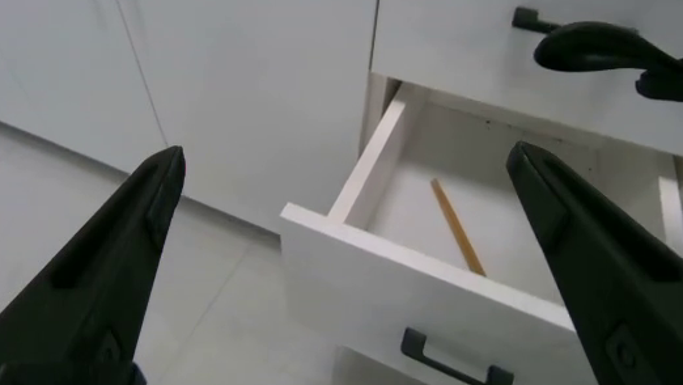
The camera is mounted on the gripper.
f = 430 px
the thin chopstick located at (x=458, y=227)-the surface at (x=500, y=358) closer to camera = surface at (x=500, y=358)
depth order the surface at (x=141, y=132) vs the surface at (x=148, y=4) - farther = surface at (x=141, y=132)
the surface at (x=518, y=304) z-depth (inches) = 13.1
range to the surface at (x=628, y=12) (inches) = 14.9
camera proximity the surface at (x=476, y=326) vs the surface at (x=301, y=303) = surface at (x=476, y=326)
